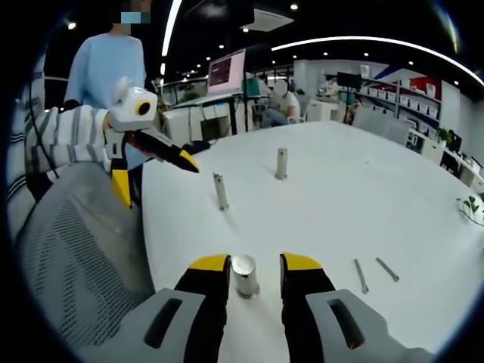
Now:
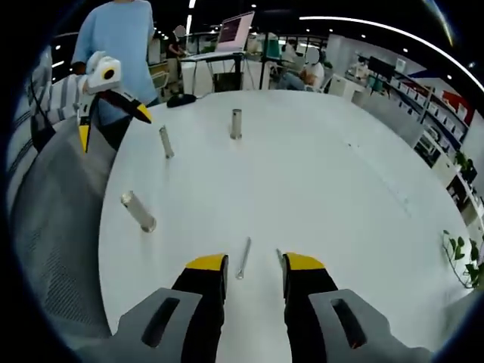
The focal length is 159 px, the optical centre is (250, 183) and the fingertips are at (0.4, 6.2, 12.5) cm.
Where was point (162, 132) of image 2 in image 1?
[218, 181]
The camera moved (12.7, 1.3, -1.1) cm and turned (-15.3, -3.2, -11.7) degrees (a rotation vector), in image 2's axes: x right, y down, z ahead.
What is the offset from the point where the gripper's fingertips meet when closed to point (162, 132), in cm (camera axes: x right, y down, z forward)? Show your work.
Match in image 1: (218, 181)
Lens distortion: too large to triangulate
Depth by eye ~ 23.8 cm
Right of the camera ~ -15.5 cm
Down from the camera ~ -8.9 cm
From the fingertips = (right, down, depth) - fingertips = (-15.5, -8.9, 23.8) - (0.4, 6.2, 12.5) = (-15.9, -15.1, 11.3) cm
If I closed now, would that point be between the fingertips? no
